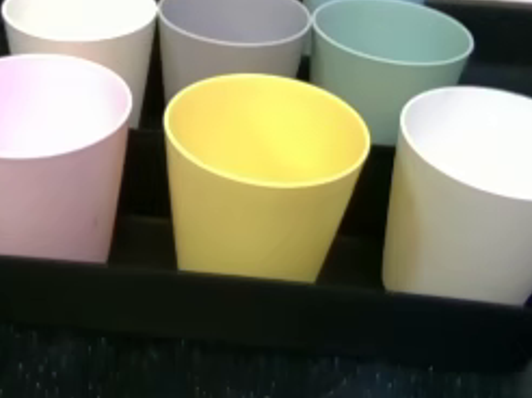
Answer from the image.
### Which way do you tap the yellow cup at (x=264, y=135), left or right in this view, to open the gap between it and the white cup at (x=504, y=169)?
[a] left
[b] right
a

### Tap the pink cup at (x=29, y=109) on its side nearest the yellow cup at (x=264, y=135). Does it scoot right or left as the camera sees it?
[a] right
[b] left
b

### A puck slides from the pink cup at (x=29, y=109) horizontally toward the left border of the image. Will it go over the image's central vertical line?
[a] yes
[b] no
b

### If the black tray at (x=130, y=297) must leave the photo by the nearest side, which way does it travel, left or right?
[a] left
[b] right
a

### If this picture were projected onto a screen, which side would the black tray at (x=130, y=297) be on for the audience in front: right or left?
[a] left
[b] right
a

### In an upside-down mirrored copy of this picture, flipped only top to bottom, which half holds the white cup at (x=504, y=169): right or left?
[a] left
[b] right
b

